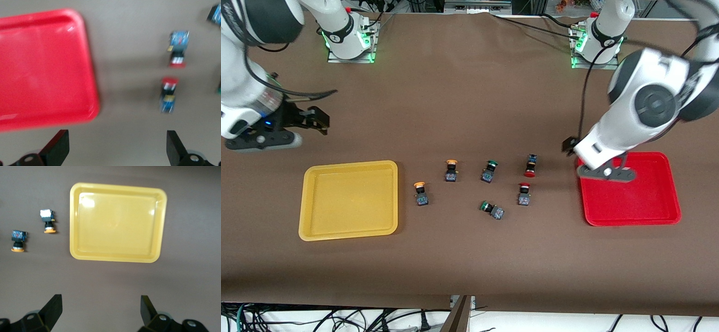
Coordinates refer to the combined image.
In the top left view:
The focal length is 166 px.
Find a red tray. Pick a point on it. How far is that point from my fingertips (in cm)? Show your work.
Where the fingertips would meet: pixel (118, 133), depth ≈ 16.4 cm
Red tray: pixel (37, 69), depth ≈ 40.1 cm
Forward = object depth − fingertip depth = 40.1 − 16.4 = 23.7 cm
Right of the fingertips ≈ -21.1 cm
Down from the fingertips ≈ -6.6 cm
Straight-line distance = √(forward² + right² + down²) = √(23.7² + (-21.1)² + (-6.6)²) = 32.4 cm
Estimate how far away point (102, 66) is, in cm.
40.3
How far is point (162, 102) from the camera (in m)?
0.41
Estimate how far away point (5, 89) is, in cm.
41.6
